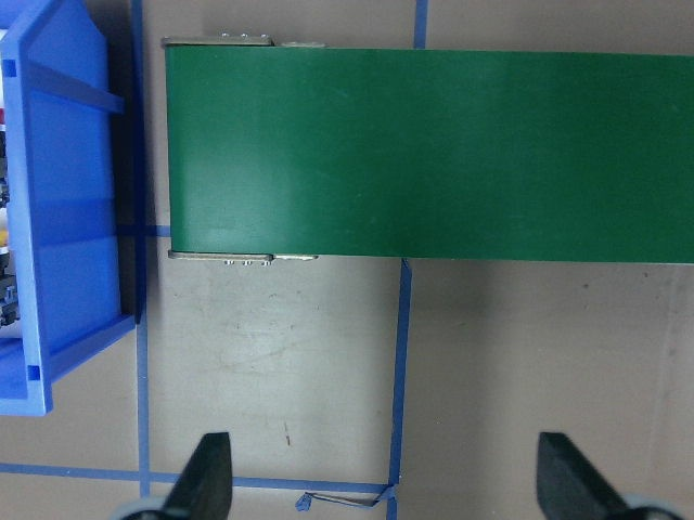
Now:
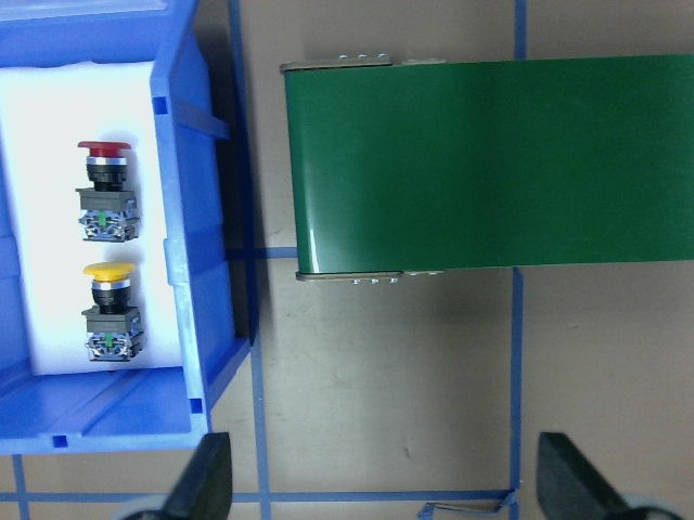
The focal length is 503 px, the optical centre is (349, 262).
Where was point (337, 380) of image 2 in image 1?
[222, 363]
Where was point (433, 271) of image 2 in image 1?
[304, 256]
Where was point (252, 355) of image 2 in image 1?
[137, 333]
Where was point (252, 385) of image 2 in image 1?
[136, 363]
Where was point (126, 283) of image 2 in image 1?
[4, 249]
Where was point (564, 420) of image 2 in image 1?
[445, 418]
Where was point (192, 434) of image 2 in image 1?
[28, 401]
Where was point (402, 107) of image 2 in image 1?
[279, 91]
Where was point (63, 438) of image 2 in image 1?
out of view
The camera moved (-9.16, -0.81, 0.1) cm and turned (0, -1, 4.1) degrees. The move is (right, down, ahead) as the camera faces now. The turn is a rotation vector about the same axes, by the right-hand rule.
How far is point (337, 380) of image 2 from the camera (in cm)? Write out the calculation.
Match in image 1: (222, 363)
Lens distortion: small
With the camera's turn undone = (222, 363) rotated by (0, 1, -4.1) degrees = (239, 371)
Parallax in x = 239 - 337 = -98 px
Pixels from centre = 239 - 349 = -110 px
Depth = (focal length * move right - pixels from centre * move ahead) / parallax = (503 * (-9.16) - (-110) * 0.1) / (-98) = (-4607.48 - (-11)) / (-98) = -4596.48 / (-98) = 46.9 cm
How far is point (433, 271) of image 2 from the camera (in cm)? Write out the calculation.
Match in image 1: (304, 256)
Lens distortion: small
With the camera's turn undone = (304, 256) rotated by (0, 1, -4.1) degrees = (313, 259)
Parallax in x = 313 - 433 = -120 px
Pixels from centre = 313 - 349 = -36 px
Depth = (focal length * move right - pixels from centre * move ahead) / parallax = (503 * (-9.16) - (-36) * 0.1) / (-120) = (-4607.48 - (-3.6)) / (-120) = -4603.88 / (-120) = 38.4 cm
